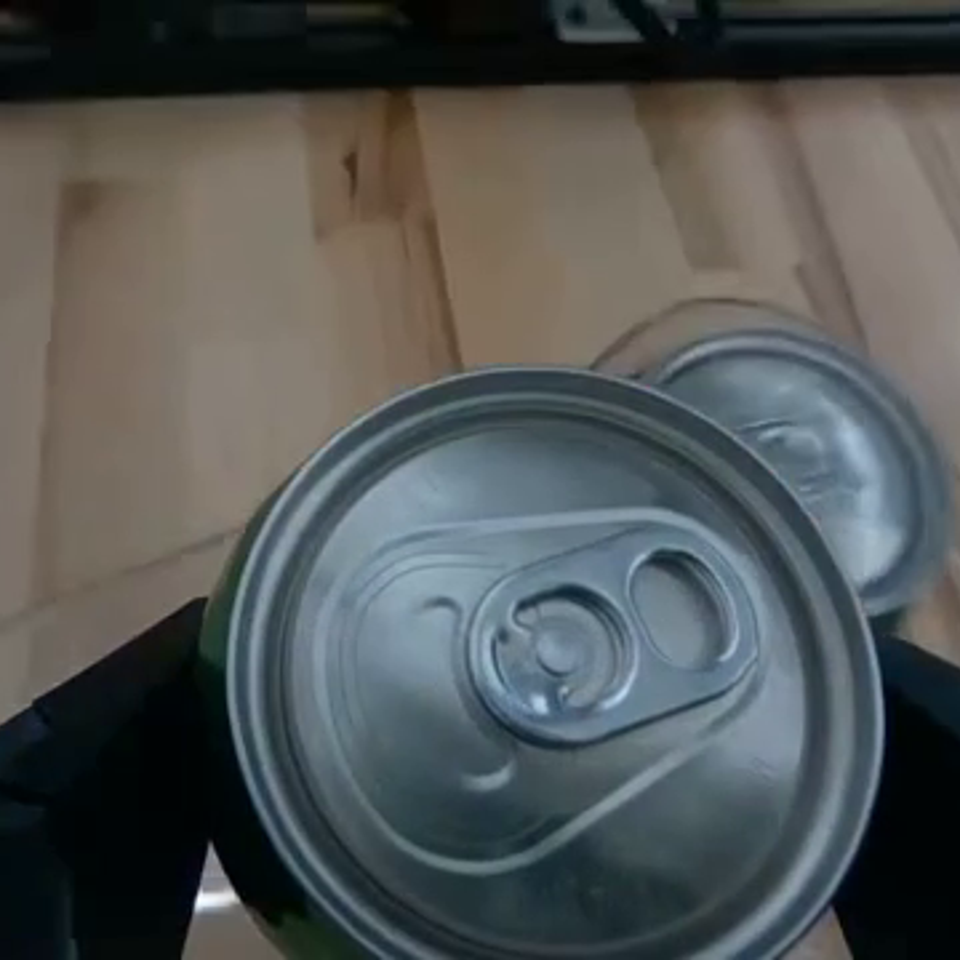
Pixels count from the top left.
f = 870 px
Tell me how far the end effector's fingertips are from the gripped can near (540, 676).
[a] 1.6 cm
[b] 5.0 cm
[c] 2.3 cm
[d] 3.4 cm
d
